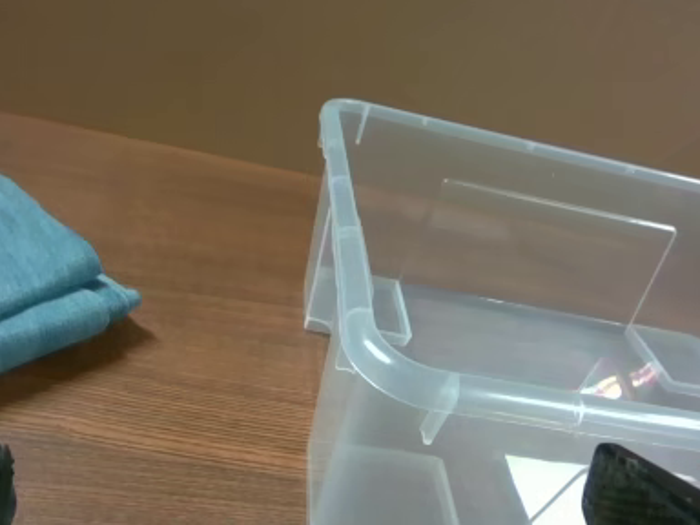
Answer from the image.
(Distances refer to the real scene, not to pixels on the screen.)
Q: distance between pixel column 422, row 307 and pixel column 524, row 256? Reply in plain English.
The Euclidean distance from pixel column 422, row 307 to pixel column 524, row 256 measures 9.1 cm.
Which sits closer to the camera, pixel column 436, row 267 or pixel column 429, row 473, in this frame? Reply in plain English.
Between pixel column 436, row 267 and pixel column 429, row 473, the lens is nearest to pixel column 429, row 473.
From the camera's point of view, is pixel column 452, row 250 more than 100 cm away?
no
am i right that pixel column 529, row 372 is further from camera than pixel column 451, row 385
yes
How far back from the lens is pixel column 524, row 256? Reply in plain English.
Seen from the camera, pixel column 524, row 256 lies at a depth of 47.6 cm.
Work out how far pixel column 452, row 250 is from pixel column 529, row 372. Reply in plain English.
Going straight from pixel column 452, row 250 to pixel column 529, row 372 covers 10.6 cm.
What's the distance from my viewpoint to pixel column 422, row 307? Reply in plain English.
Measured from the camera, pixel column 422, row 307 is 46.3 cm away.
